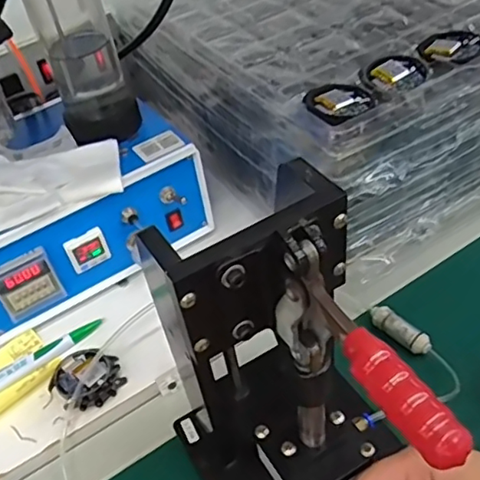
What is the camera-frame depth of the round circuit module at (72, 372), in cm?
47.0
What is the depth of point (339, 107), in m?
0.420
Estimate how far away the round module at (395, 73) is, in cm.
44.9
